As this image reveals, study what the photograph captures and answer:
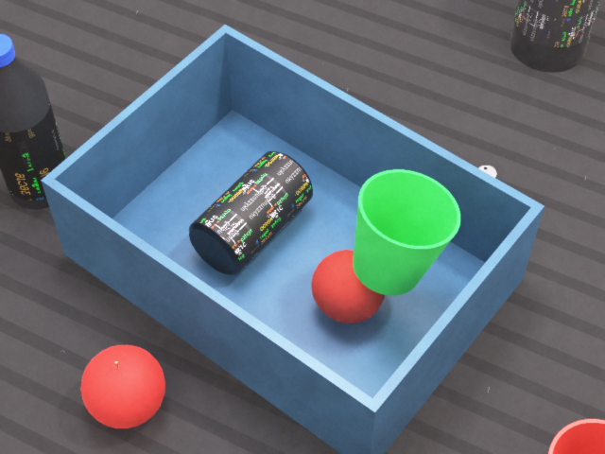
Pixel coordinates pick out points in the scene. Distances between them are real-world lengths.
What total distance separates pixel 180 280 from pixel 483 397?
301mm

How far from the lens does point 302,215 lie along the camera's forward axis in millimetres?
1119

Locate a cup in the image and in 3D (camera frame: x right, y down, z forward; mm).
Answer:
(405, 221), at (95, -5, 1002)

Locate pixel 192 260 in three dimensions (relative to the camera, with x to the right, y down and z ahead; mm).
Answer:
(-110, 34, 1086)

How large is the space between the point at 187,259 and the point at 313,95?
0.207 metres

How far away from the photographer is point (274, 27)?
4.215 feet

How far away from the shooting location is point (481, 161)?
1.164 meters

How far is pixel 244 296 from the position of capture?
1.061 m

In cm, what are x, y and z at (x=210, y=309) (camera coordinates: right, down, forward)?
(-8.0, 7.2, 94.0)

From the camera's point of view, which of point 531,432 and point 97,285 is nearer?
point 531,432

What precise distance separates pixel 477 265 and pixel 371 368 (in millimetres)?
160

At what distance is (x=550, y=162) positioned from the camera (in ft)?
3.815

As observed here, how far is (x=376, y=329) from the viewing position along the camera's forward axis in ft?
3.408

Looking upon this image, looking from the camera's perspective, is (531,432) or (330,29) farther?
(330,29)

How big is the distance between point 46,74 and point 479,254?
0.536m

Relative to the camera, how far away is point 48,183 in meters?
0.996

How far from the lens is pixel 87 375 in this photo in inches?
37.41
